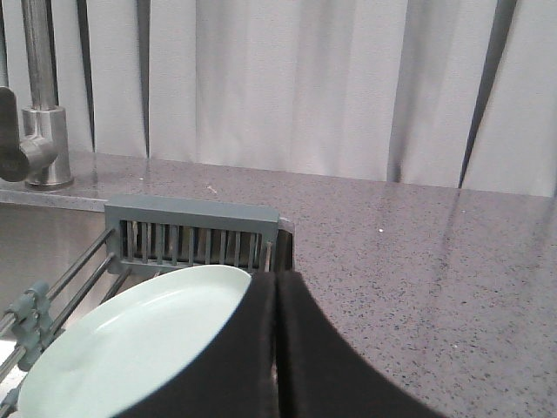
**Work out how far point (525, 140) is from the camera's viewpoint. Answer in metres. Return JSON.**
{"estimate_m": 0.65}

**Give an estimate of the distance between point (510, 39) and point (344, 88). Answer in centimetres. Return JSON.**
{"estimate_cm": 23}

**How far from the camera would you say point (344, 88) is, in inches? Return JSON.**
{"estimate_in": 25}

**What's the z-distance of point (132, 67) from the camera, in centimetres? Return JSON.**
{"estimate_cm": 62}

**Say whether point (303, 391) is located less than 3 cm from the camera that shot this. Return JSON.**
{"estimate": false}

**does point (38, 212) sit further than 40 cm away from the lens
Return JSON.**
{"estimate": true}

